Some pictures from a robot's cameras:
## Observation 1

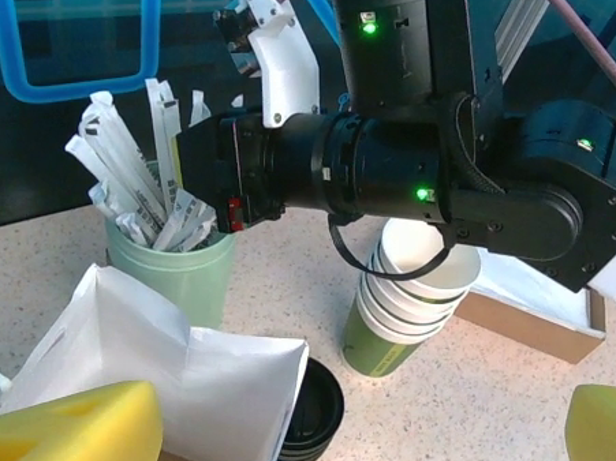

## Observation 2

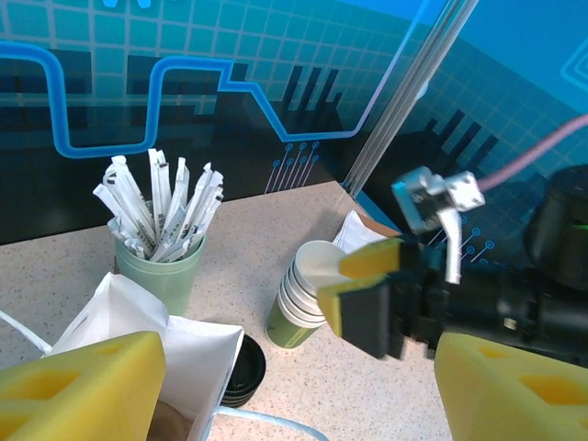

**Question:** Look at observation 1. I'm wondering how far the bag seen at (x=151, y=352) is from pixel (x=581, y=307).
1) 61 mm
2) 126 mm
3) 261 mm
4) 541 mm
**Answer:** 4

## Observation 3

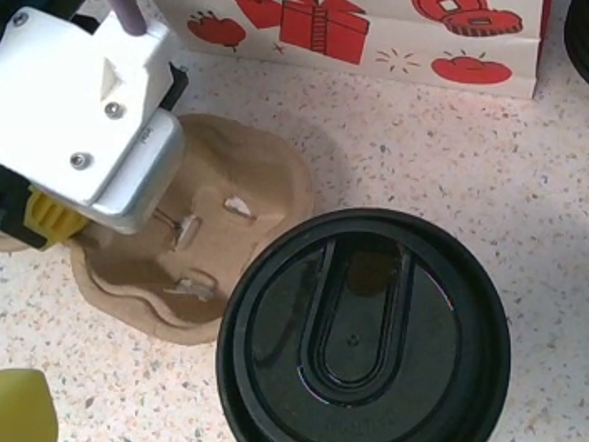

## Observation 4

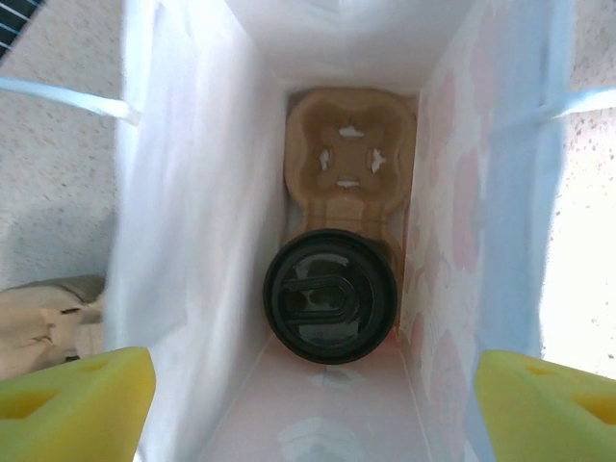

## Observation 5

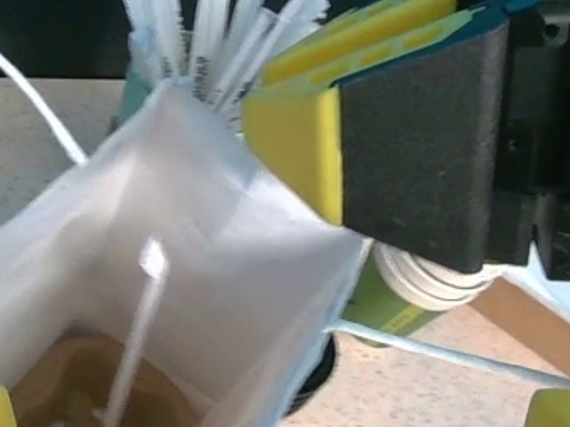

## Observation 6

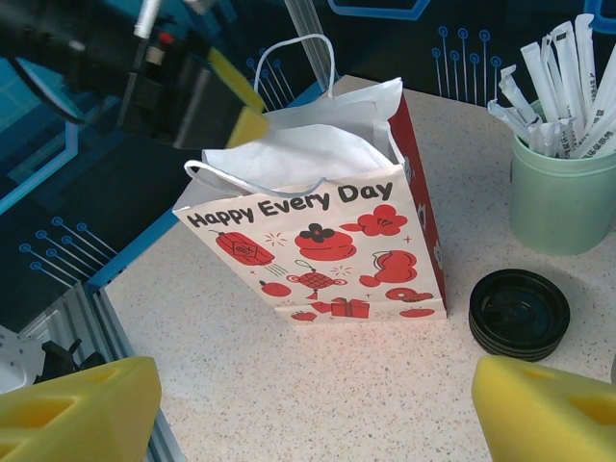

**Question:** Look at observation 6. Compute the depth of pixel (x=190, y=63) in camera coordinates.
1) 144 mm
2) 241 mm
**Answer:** 2

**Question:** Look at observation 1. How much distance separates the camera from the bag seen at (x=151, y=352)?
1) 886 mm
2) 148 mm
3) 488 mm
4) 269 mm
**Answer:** 4

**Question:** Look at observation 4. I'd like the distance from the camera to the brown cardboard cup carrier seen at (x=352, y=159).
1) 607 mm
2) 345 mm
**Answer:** 2

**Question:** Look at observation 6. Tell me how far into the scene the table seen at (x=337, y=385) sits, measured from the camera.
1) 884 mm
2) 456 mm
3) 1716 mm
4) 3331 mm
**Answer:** 2

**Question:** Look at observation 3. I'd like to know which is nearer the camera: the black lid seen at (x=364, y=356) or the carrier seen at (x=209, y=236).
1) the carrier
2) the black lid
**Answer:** 2

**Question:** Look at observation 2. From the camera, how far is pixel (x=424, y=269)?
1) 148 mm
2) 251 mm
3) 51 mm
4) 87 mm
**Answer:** 2

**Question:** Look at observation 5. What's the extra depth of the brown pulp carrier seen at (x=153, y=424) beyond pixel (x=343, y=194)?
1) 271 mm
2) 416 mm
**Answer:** 1

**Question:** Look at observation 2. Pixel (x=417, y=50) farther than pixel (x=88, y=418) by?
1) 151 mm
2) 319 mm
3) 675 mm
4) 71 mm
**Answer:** 3

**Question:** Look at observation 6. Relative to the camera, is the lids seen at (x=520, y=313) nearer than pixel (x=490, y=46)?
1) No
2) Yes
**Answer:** 2

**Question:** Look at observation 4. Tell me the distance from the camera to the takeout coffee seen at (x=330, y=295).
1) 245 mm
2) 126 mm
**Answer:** 1

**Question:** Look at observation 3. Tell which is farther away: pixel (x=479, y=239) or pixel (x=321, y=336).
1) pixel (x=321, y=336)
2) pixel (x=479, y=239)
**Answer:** 2

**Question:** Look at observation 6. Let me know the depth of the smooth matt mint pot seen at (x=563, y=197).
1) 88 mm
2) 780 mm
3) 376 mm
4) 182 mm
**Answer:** 3

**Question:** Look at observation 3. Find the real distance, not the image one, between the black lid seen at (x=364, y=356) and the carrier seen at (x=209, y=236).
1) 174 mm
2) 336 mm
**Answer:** 1

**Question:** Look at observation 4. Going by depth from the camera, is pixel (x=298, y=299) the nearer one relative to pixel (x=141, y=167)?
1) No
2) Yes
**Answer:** 1

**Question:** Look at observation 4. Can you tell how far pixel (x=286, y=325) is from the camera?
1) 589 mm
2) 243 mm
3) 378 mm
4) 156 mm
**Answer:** 2

